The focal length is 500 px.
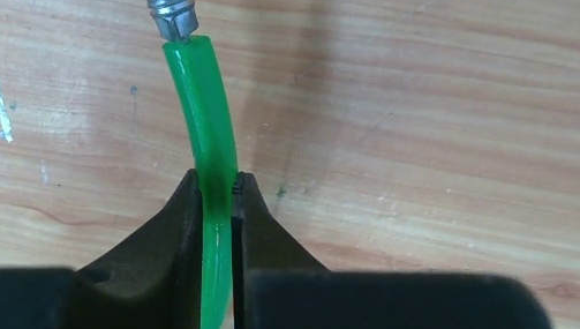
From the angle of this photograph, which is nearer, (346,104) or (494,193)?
(346,104)

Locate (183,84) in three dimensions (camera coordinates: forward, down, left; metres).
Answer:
(0.124, -0.020, 0.027)

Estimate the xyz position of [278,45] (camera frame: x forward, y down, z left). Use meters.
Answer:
(0.161, -0.039, 0.004)

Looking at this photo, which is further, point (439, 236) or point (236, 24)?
point (439, 236)

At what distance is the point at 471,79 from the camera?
170 mm

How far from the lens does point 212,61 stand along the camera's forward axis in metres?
0.125

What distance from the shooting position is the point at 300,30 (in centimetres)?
15.9

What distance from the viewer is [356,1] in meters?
0.155

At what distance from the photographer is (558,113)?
17.7 cm

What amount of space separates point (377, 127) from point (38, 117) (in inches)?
4.80

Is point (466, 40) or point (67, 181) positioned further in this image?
point (67, 181)

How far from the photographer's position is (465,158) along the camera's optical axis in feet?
0.608

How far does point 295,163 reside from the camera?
0.605 ft

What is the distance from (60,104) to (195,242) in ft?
0.353

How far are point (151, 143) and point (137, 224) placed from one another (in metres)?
0.038

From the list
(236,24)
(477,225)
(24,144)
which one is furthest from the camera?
(477,225)

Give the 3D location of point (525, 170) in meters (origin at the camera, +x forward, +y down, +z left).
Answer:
(0.188, 0.002, -0.085)

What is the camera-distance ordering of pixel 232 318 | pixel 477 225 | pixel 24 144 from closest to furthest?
1. pixel 232 318
2. pixel 24 144
3. pixel 477 225

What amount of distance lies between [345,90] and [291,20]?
0.031 m

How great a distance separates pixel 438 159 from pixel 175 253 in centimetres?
12.5

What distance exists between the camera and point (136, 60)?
6.39 inches

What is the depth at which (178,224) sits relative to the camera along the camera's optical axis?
99 millimetres
